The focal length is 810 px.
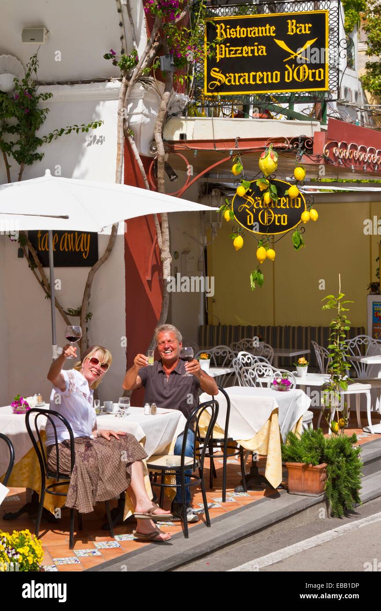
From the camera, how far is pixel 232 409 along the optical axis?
7.33m

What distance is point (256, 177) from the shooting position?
1023 cm

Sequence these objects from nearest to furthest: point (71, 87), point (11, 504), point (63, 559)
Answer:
point (63, 559) → point (11, 504) → point (71, 87)

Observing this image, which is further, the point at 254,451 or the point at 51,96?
the point at 51,96

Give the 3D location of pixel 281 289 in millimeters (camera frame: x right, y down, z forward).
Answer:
(1614, -293, 14398)

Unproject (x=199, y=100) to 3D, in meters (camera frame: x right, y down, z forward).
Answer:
(0.11, -2.48, 9.79)

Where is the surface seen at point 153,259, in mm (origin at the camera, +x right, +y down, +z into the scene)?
(-416, -525, 9172)

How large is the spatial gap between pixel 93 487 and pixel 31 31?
545cm

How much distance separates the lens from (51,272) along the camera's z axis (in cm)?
755

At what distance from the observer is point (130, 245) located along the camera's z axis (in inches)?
348

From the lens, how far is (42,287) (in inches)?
355

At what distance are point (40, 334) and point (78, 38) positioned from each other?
3293 mm

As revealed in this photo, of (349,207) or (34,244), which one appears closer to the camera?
(34,244)

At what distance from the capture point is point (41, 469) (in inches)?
236

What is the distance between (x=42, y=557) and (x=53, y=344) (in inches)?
133

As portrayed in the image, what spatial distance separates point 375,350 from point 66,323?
16.4ft

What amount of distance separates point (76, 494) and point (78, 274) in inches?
144

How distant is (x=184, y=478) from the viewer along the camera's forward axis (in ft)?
19.8

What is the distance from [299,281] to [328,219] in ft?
3.94

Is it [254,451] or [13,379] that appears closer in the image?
[254,451]

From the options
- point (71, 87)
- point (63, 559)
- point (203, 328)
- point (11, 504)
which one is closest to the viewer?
point (63, 559)

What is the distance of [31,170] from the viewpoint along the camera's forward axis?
9055 millimetres

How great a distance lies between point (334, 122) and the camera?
31.8 feet
